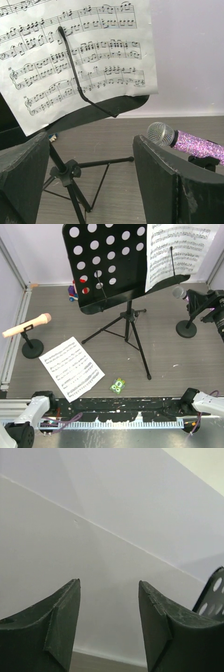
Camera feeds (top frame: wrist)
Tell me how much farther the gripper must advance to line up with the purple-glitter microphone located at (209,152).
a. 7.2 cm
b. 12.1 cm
b. 12.1 cm
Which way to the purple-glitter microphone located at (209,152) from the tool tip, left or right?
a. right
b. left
a. right
